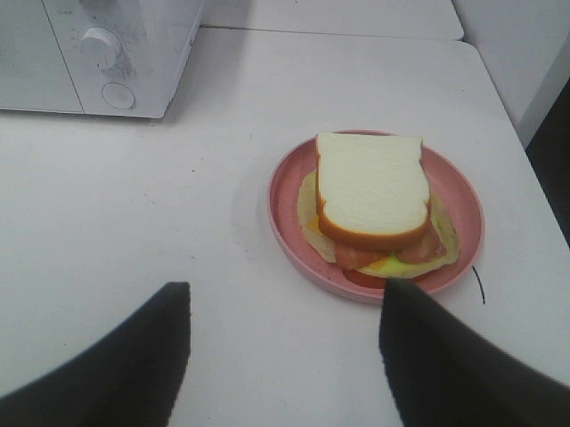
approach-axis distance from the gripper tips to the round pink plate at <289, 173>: 0.333 meters
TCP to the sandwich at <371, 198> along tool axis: 0.269 meters
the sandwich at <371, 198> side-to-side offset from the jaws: right by 0.083 meters
